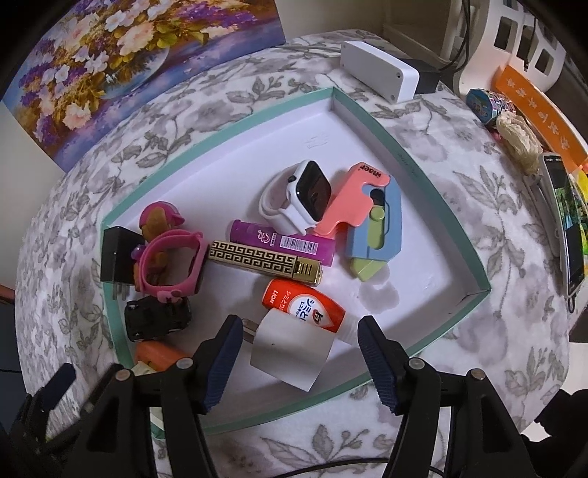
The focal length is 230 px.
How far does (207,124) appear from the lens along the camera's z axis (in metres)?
0.223

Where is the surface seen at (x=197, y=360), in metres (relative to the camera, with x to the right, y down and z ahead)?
(-0.040, 0.040, 0.077)

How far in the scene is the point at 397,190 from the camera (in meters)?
0.152

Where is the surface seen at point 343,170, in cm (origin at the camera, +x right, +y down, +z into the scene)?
(3.9, -7.5, 17.9)

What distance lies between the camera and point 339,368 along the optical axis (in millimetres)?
142

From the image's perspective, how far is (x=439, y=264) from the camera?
14.9 centimetres

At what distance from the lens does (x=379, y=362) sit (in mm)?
83

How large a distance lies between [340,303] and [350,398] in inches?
2.79

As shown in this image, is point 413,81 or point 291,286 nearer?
point 291,286

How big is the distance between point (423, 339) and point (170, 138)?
341 mm

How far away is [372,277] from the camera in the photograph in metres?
0.154

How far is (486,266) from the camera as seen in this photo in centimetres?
14.3

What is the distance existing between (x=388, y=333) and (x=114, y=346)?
227 mm

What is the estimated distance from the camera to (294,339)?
11.5 centimetres

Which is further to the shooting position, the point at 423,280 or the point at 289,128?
the point at 289,128

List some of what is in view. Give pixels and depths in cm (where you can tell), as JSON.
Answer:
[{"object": "flower painting", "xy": [110, 74]}, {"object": "white box", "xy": [379, 70]}, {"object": "phone", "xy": [566, 224]}, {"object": "white smartwatch", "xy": [305, 199], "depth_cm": 13.1}, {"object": "pink toy watch", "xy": [169, 257]}, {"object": "purple lighter", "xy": [283, 241], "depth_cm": 15.7}]

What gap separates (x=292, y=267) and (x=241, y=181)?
0.326ft

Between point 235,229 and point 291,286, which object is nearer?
point 291,286
